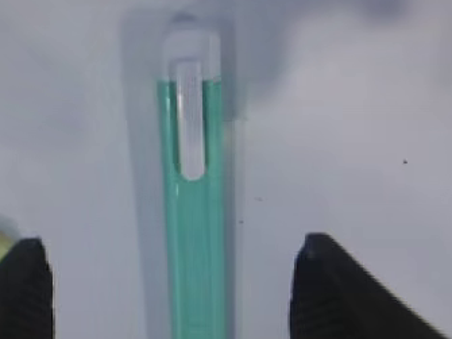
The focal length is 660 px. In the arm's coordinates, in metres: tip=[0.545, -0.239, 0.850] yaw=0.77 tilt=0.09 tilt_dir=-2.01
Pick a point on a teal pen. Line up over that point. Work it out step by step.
Teal pen: pixel (189, 87)
Where the gripper would land: (177, 145)
Gap right in the image ~ 0.002 m
Gap up in the image ~ 0.013 m
Image right, in the arm's axes = (cos(yaw), sin(yaw)) = (cos(0.77), sin(0.77)) = (0.718, 0.696)
Image up, in the arm's axes = (-sin(yaw), cos(yaw)) = (-0.696, 0.718)
Move = gap right * image right + gap up * image up = 0.002 * (0.718, 0.696) + 0.013 * (-0.696, 0.718) = (-0.008, 0.011) m
New position = tip + move = (0.545, -0.239) + (-0.008, 0.011) = (0.537, -0.228) m
Length of the move = sqrt((-0.008)**2 + 0.011**2) = 0.014 m
Lined up to begin with (within 0.02 m)? 0.014 < 0.02, so yes
